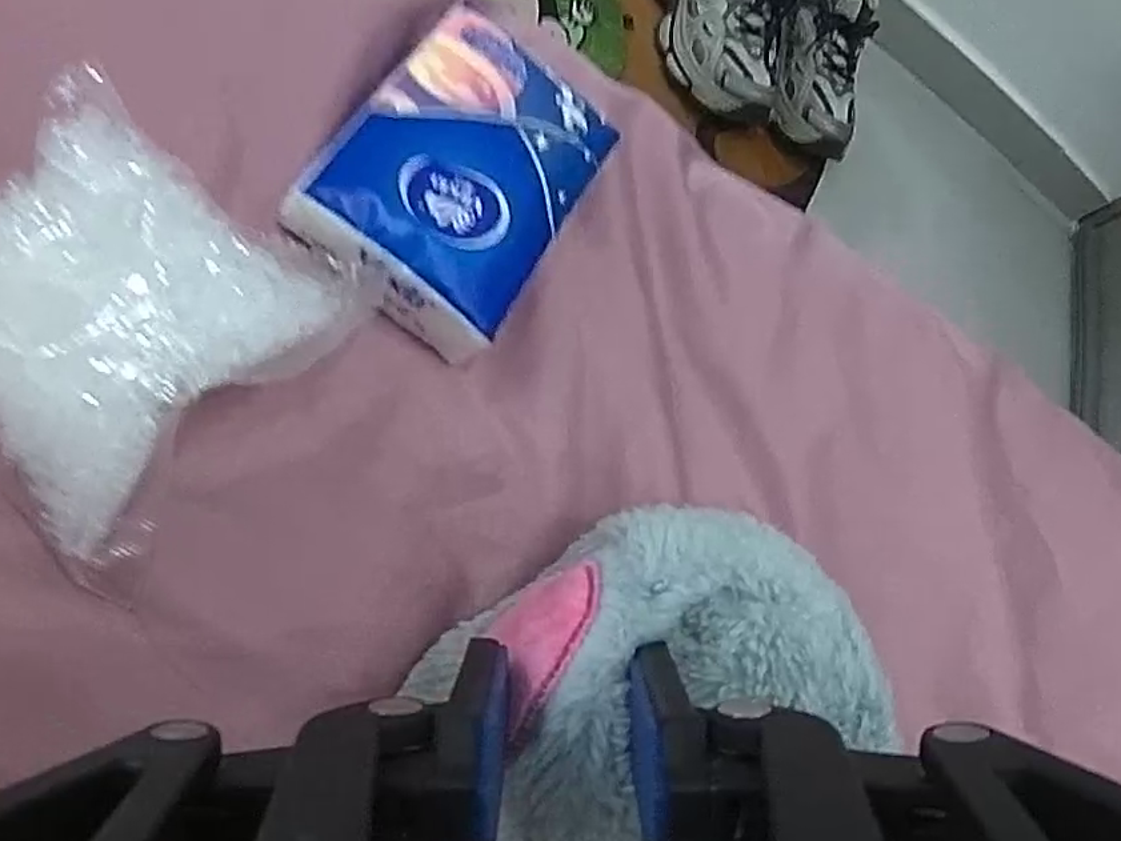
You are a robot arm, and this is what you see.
[request] To check whether a tray fits between them, you run a ruler from the fluffy blue-grey plush located at (749, 620) toward the blue tissue pack located at (460, 168). Which way in the picture does it point, left or right?
[reply] left
[request] To make the blue tissue pack located at (460, 168)'s bounding box enclose the fluffy blue-grey plush located at (749, 620) as well, do you extend it on the right or left side?
[reply] right
